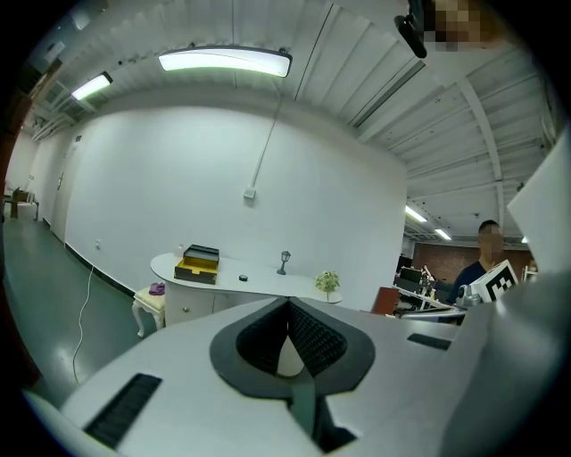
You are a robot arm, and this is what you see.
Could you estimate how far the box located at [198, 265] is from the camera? ~26.4 inches
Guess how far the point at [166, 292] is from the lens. ~19.8 inches
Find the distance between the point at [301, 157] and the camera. ~47.7 inches
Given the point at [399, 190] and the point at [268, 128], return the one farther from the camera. the point at [399, 190]
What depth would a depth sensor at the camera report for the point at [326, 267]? ~49.5 inches
